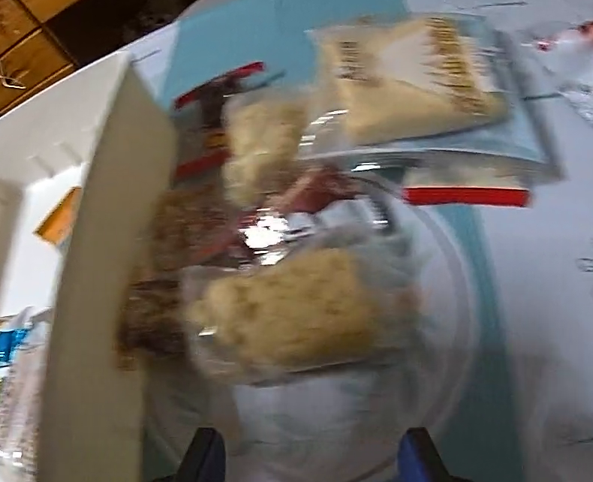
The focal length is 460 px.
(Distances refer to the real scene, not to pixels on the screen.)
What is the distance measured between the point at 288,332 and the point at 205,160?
0.157 m

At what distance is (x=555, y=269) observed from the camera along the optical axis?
0.700 feet

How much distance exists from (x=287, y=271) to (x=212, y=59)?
261 millimetres

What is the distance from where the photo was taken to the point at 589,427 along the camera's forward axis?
17.1 cm

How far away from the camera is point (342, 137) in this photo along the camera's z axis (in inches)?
9.72

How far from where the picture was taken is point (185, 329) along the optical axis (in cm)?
23.1

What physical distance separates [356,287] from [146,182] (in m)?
0.160

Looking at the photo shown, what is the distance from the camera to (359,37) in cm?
27.6

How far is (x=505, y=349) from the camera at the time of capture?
8.00 inches

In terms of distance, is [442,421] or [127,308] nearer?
[442,421]

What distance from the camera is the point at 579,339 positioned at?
0.192m

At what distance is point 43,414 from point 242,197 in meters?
0.163

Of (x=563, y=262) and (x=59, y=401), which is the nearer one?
(x=59, y=401)

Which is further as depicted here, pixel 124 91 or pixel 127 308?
pixel 124 91

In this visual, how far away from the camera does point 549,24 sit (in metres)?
0.301

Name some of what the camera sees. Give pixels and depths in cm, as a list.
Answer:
- bin (100,328): 22.1 cm

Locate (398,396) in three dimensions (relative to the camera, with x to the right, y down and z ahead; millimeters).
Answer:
(49, 74, 209)

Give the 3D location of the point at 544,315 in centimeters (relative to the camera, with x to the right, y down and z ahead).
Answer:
(12.4, 3.3, 20.4)
